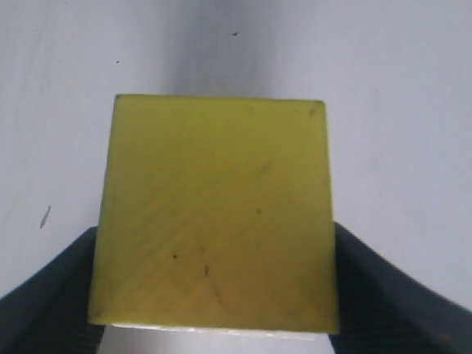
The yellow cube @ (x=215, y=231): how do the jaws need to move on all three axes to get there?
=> 0.000 meters to the right; 0.018 meters up; 0.015 meters back
